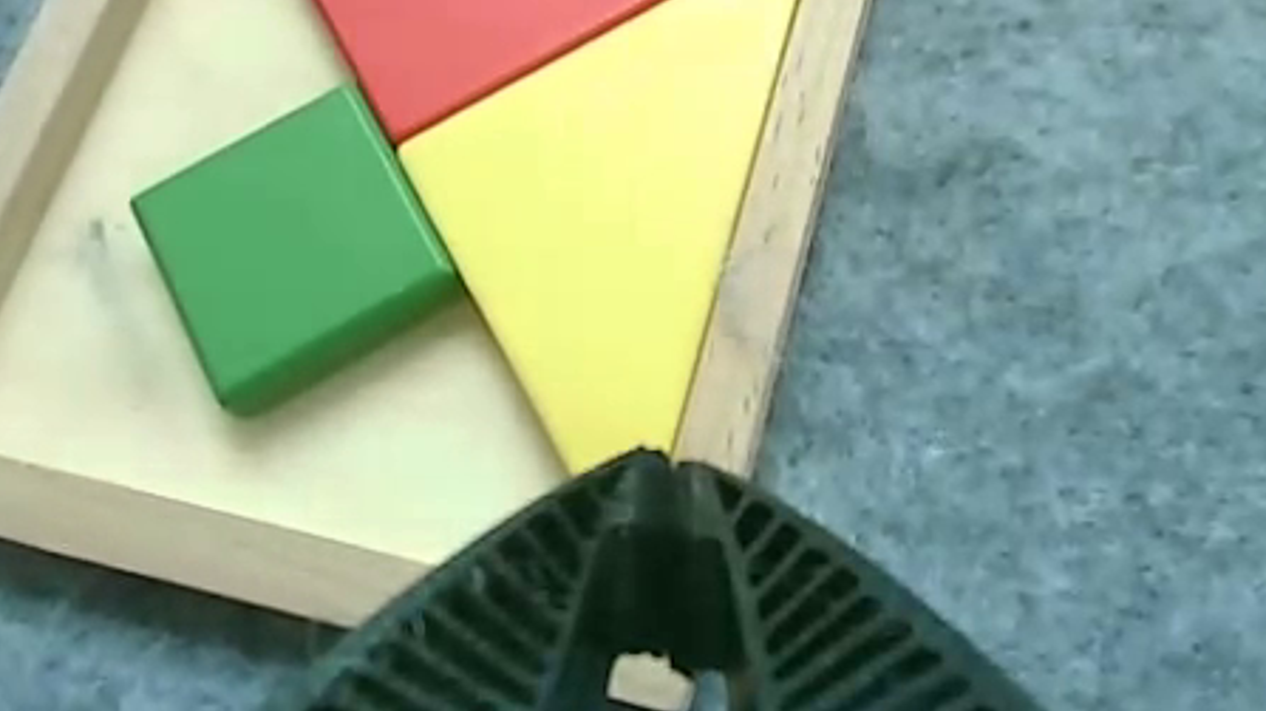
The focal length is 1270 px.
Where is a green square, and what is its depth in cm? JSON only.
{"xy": [301, 253], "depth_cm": 17.0}
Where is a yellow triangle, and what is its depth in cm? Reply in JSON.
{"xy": [584, 191], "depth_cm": 17.2}
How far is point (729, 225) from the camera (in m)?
0.169
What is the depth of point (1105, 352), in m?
0.164
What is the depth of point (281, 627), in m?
0.161
